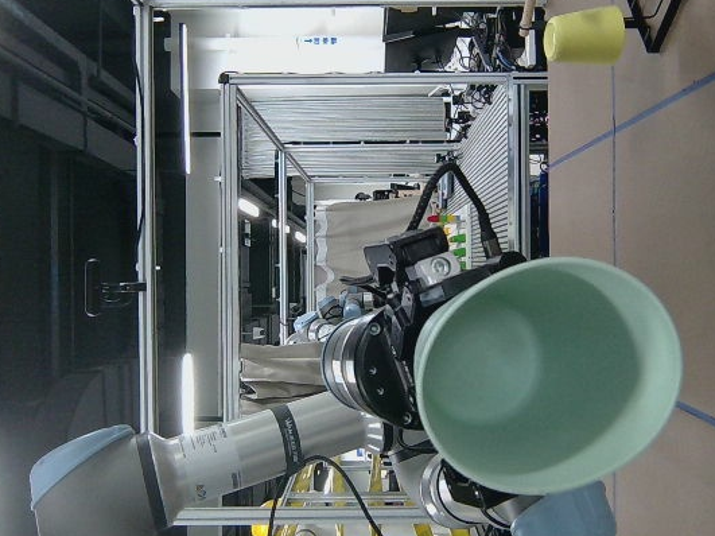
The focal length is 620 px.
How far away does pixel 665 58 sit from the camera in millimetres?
819

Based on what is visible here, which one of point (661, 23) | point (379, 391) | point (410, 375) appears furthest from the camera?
point (661, 23)

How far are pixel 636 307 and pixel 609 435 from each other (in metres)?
0.054

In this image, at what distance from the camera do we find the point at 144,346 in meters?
1.394

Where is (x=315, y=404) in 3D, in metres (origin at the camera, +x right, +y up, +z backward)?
(-0.051, -0.167, -0.762)

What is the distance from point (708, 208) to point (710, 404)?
23.2 centimetres

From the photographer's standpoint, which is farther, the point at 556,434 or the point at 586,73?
the point at 586,73

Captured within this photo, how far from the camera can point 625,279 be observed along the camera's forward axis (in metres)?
0.215

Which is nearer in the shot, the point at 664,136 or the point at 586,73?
the point at 664,136

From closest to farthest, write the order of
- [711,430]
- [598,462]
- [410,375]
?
[598,462]
[410,375]
[711,430]

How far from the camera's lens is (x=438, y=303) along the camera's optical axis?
0.305m

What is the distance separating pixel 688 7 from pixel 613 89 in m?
0.256

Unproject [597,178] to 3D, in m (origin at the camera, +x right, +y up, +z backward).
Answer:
(0.425, 0.159, -1.089)

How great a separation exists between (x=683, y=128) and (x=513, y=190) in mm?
1285

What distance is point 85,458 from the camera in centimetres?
68.6

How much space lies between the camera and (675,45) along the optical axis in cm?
78.8

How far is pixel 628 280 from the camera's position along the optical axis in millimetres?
214

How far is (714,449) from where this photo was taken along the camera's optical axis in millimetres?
710

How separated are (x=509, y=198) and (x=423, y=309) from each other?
6.060ft

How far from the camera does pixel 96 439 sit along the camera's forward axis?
707mm

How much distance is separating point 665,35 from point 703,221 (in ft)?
0.889

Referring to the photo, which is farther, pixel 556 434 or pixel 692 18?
pixel 692 18

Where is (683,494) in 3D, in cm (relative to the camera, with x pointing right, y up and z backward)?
(41.9, -29.2, -78.5)
